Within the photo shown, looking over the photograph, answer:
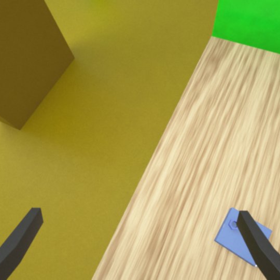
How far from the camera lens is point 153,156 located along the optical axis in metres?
0.476

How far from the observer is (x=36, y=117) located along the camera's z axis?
61.61 inches

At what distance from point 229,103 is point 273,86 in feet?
0.377

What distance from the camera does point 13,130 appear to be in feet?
5.061

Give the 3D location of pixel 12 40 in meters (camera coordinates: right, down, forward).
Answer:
(-0.686, -0.537, 1.253)

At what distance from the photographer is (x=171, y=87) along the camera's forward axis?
1.528 m

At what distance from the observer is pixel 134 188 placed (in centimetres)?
127.7

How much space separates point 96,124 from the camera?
1482 mm

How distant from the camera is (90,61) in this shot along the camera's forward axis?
5.627ft

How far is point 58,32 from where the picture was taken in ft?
4.944

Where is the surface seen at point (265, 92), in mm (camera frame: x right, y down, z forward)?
(293, -110, 504)

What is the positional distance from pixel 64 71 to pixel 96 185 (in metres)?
0.914

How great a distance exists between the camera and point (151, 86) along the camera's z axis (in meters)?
1.550

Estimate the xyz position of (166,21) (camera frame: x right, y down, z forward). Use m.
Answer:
(0.213, -0.960, 1.798)

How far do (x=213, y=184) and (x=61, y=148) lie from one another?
118.9cm
